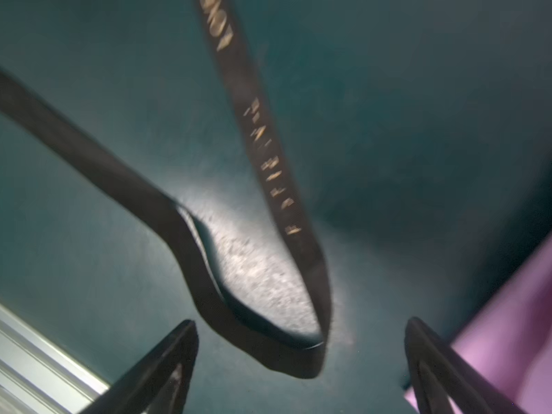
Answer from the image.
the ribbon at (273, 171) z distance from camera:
16.8 cm.
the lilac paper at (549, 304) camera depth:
13.1 cm.
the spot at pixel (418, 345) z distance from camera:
8.9 cm.
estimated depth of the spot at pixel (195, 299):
18.9 cm.
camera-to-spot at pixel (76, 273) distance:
20.5 cm.
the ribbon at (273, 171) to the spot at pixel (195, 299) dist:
11.1 cm.
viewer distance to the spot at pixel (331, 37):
15.3 cm.
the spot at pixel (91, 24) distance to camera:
18.3 cm.
